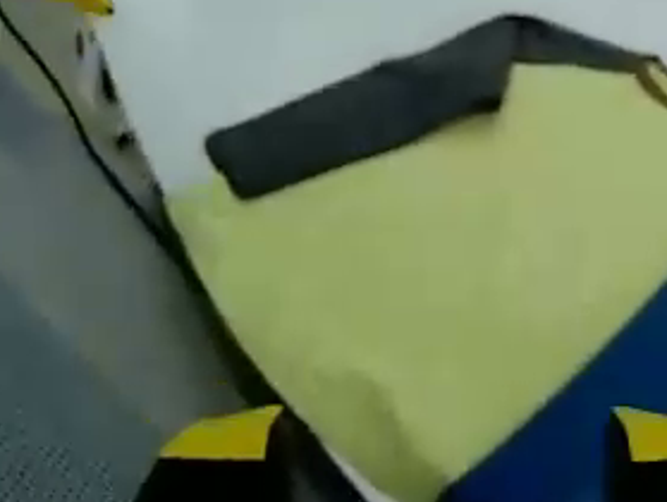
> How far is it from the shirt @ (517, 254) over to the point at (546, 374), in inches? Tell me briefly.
My estimate is 3.1 in.
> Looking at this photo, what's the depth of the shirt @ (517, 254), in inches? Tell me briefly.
Roughly 11.2 in from the viewpoint.
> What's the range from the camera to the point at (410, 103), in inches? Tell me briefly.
14.9 in.
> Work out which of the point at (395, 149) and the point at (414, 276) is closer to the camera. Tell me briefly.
The point at (414, 276) sits closer.
